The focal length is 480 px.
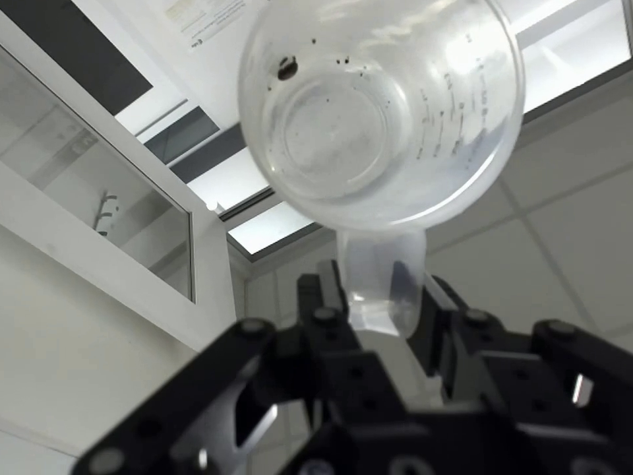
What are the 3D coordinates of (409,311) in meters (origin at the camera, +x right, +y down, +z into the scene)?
(0.028, 0.022, 0.149)

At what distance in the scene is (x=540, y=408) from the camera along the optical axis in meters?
0.090

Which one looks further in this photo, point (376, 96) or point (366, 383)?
point (376, 96)

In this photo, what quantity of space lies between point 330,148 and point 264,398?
0.233ft

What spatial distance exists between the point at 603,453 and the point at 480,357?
2.9cm

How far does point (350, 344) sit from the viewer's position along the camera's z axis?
4.44 inches

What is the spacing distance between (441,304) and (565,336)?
30mm

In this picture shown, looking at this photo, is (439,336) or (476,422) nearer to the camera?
(476,422)

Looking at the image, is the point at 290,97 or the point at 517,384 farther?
the point at 290,97

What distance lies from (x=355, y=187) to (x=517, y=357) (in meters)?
0.062

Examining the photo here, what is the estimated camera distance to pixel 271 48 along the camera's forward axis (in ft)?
0.452

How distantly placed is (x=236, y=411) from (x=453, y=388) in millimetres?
49

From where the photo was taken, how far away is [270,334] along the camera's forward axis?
118mm

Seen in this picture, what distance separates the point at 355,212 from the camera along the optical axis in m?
0.146

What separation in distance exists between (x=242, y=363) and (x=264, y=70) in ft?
0.271

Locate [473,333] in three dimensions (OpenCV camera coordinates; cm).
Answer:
(3.8, 2.4, 12.2)

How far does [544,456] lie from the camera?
77 millimetres

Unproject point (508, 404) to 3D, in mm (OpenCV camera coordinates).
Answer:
(35, 30, 91)

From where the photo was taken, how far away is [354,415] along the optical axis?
0.086m

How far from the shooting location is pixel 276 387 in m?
0.121

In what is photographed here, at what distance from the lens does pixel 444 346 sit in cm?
11.8
